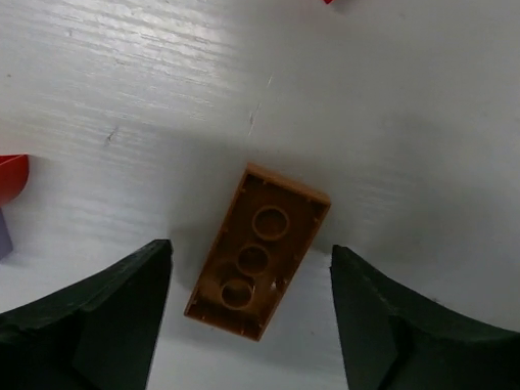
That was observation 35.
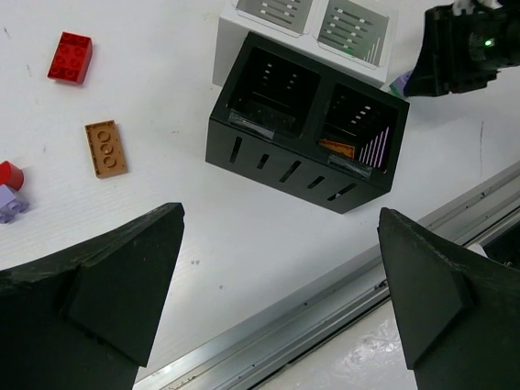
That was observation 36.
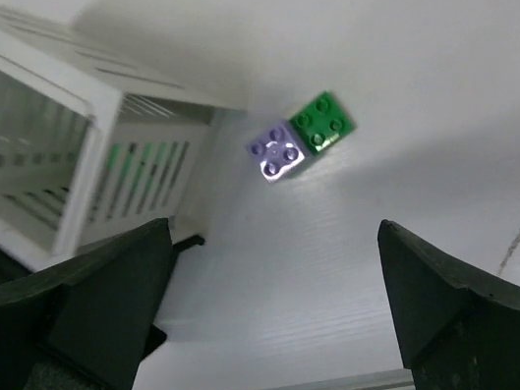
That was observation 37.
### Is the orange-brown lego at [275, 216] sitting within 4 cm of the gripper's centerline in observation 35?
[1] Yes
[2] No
1

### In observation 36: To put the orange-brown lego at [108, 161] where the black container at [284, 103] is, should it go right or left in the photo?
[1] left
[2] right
2

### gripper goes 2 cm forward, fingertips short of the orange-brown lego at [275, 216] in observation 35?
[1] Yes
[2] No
2

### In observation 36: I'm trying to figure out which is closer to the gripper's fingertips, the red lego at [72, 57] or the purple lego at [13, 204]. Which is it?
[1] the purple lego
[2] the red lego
1

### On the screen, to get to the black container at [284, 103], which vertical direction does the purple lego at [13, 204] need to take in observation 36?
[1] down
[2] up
2

